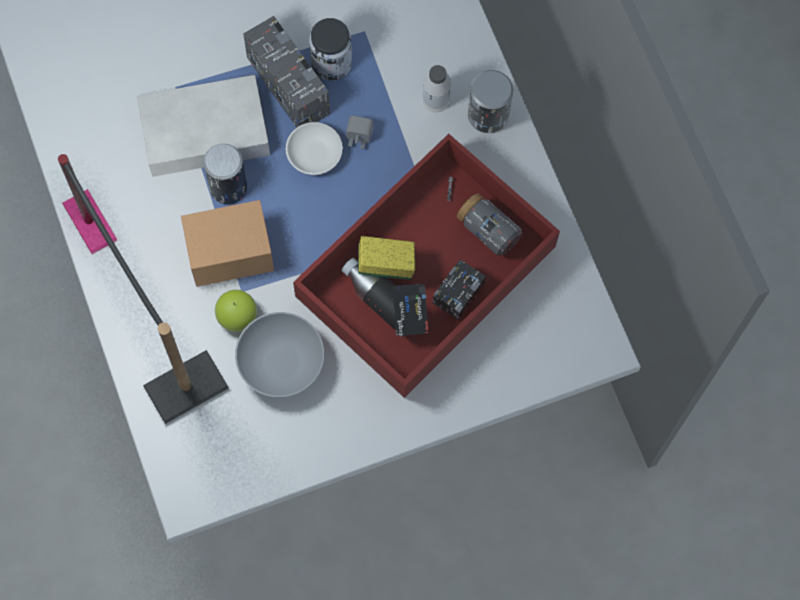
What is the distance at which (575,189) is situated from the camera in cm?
364.3

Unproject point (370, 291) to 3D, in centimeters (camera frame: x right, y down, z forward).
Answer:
(-5.0, -1.4, 293.3)

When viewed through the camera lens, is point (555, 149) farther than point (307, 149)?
Yes

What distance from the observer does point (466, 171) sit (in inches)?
120.31

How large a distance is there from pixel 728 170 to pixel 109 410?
1.541 meters

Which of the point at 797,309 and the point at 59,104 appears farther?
the point at 797,309

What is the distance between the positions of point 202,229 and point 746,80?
1.758m

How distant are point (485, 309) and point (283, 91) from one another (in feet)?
1.699

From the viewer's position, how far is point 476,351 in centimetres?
296.0

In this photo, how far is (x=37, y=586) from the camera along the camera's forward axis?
3769mm

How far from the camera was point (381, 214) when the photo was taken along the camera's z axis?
3.009m

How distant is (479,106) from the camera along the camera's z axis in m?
2.997

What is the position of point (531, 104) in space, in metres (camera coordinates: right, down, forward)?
(0.284, -0.422, 3.759)

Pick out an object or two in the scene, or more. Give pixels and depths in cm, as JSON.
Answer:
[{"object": "bowl", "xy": [314, 148], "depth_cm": 307.2}, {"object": "jar", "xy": [489, 224], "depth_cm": 296.8}]

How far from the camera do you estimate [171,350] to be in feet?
8.855

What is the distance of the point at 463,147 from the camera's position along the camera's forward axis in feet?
9.842

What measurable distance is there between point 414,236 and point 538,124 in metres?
0.831

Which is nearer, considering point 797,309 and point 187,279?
point 187,279
